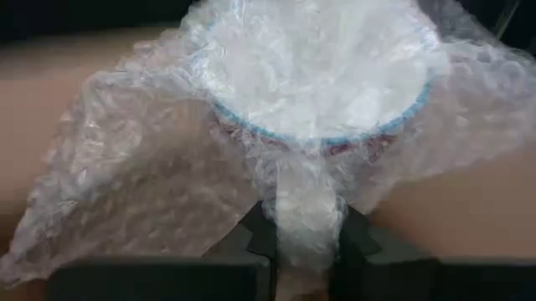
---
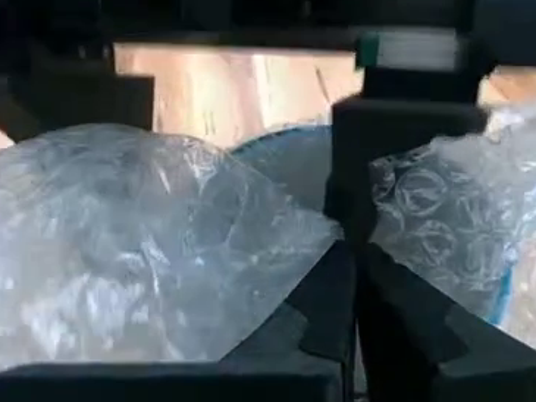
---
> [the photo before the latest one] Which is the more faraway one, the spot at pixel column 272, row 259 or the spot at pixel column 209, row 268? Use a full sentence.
Of the spot at pixel column 272, row 259 and the spot at pixel column 209, row 268, the camera is farther from the spot at pixel column 272, row 259.
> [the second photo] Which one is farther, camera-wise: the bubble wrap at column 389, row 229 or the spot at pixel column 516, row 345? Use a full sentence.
Of the bubble wrap at column 389, row 229 and the spot at pixel column 516, row 345, the one with the larger depth is the bubble wrap at column 389, row 229.
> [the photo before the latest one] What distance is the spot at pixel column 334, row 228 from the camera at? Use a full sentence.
The camera sees the spot at pixel column 334, row 228 at a depth of 7.3 cm.
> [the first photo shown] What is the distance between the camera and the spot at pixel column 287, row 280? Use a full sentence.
Relative to the camera, the spot at pixel column 287, row 280 sits at a depth of 7.5 cm.
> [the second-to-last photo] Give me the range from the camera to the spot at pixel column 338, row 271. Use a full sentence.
Seen from the camera, the spot at pixel column 338, row 271 lies at a depth of 7.3 cm.
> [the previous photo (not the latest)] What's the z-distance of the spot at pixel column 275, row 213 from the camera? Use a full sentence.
Measured from the camera, the spot at pixel column 275, row 213 is 7.6 cm away.
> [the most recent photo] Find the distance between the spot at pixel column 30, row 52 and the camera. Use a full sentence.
From where the picture was taken, the spot at pixel column 30, row 52 is about 11.3 cm away.
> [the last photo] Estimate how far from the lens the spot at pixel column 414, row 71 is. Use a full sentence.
Along the camera's viewing axis, the spot at pixel column 414, row 71 is 9.1 cm out.
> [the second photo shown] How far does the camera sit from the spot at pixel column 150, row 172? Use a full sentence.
The range from the camera to the spot at pixel column 150, row 172 is 11.8 cm.
